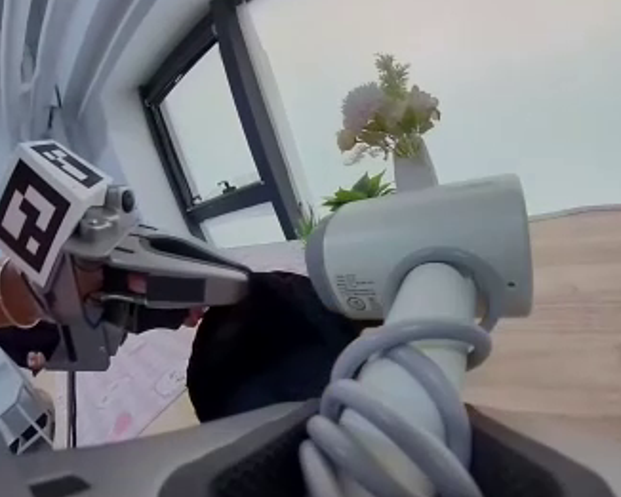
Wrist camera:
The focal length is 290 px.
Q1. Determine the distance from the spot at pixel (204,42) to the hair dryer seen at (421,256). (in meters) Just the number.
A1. 1.653

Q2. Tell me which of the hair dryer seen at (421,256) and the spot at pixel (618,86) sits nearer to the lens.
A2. hair dryer seen at (421,256)

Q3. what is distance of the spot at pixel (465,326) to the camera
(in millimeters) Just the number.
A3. 83

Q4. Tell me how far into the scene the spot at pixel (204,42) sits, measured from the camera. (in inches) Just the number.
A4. 50.4

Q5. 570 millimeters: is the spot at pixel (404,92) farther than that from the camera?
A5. no

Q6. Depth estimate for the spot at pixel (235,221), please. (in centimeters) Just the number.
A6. 176.5

